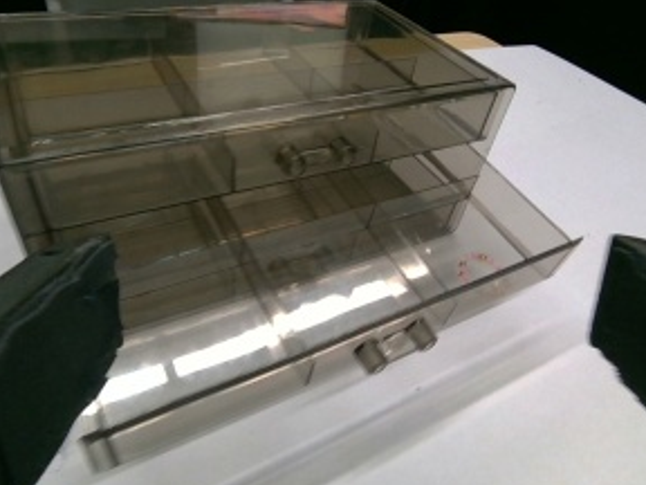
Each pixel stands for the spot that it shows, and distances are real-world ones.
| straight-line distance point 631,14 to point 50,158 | 1045 mm |
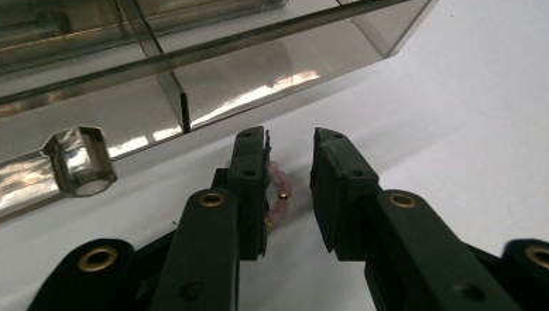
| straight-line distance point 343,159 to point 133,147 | 52 mm |
